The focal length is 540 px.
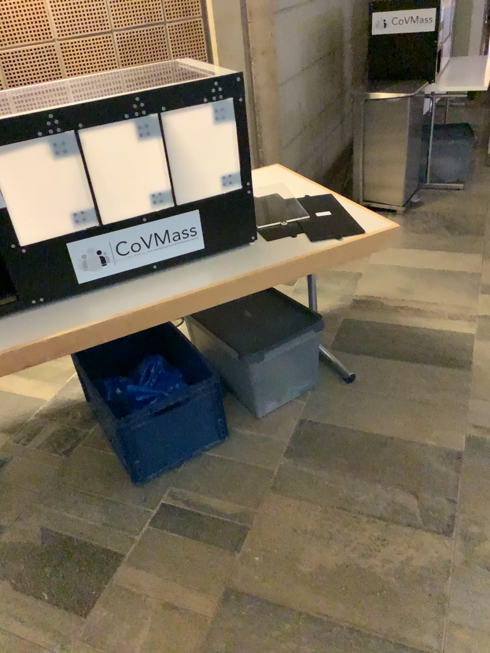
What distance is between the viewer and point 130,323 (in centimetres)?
154

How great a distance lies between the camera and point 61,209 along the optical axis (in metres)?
1.47

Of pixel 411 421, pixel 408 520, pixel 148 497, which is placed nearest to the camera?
pixel 408 520

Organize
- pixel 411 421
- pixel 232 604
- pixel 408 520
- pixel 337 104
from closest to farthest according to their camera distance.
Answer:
pixel 232 604 < pixel 408 520 < pixel 411 421 < pixel 337 104

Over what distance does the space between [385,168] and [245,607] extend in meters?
2.95

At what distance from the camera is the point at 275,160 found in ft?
11.1

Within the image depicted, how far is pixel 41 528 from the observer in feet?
5.97

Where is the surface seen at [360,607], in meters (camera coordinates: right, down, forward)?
(0.32, 0.79, 1.48)

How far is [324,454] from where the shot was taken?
1.97 m

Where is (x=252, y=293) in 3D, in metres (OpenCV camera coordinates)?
(0.04, -0.11, 2.19)

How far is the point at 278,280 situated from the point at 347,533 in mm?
811

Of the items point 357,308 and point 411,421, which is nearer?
point 411,421

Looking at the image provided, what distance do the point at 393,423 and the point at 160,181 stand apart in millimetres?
1232

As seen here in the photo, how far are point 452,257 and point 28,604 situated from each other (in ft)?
8.65

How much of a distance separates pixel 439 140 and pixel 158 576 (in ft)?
11.9

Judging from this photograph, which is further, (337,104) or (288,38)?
(337,104)

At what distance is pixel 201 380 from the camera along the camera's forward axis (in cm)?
206

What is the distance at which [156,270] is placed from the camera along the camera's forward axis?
5.63 feet

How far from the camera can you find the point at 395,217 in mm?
3621

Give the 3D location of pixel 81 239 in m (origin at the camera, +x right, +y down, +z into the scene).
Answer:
(-0.46, -0.23, 1.54)

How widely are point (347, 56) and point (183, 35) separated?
263 cm

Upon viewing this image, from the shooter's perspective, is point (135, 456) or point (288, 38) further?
point (288, 38)

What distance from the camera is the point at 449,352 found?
2.38 meters
